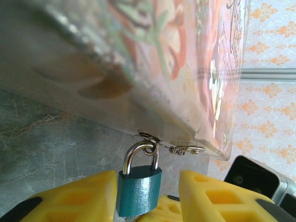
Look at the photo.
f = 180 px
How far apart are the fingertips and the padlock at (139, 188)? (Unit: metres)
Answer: 0.008
